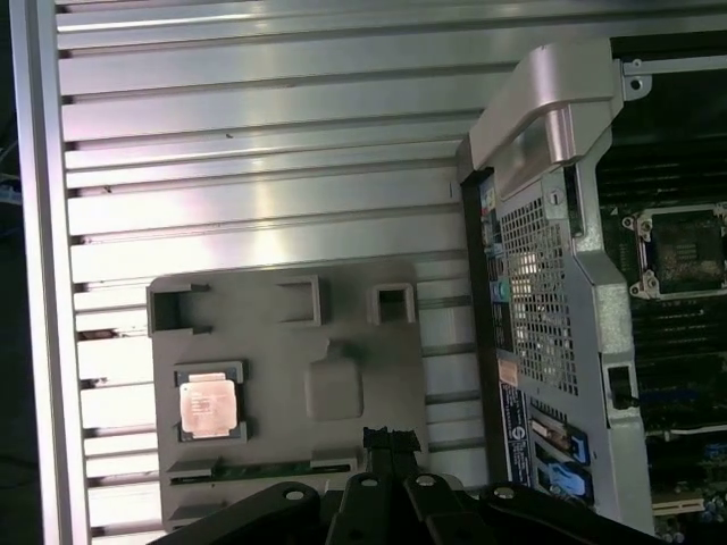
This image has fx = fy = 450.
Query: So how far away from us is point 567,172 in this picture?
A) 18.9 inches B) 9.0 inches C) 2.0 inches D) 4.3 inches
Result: B) 9.0 inches
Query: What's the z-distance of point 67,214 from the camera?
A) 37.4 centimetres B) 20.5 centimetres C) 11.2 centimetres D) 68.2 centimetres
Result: A) 37.4 centimetres
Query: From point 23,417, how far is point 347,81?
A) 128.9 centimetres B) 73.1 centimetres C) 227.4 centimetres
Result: A) 128.9 centimetres
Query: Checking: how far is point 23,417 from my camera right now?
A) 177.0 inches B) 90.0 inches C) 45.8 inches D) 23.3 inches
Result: C) 45.8 inches
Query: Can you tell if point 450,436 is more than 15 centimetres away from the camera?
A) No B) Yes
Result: B) Yes
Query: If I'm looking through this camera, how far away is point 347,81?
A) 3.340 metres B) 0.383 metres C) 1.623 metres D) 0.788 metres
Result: B) 0.383 metres
